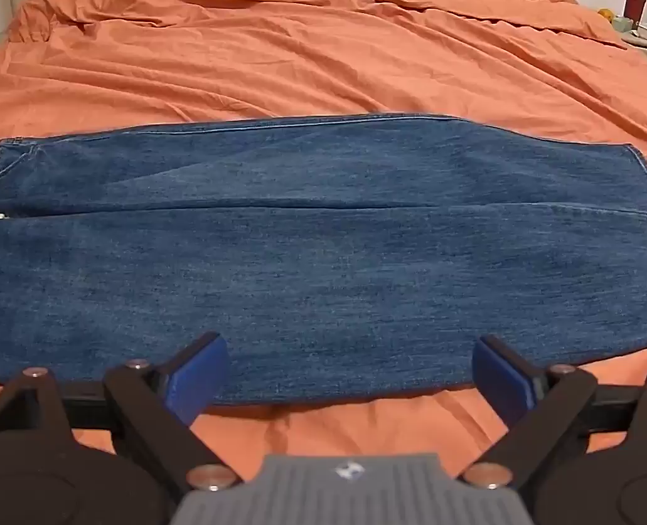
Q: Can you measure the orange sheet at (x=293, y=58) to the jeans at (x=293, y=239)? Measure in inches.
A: The direct distance between the orange sheet at (x=293, y=58) and the jeans at (x=293, y=239) works out to 18.7 inches.
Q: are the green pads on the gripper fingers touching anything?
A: The pads on the gripper fingers are blue, not green, and they don't appear to be gripping anything.
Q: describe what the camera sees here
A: A folded piece of blue denim, likely jeans, lies across a wrinkled orange sheet, with an open two-finger gripper in the foreground.
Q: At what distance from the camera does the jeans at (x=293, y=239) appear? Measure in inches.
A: Along the camera's viewing axis, the jeans at (x=293, y=239) is 15.8 inches out.
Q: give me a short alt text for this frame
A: Blue denim on orange fabric
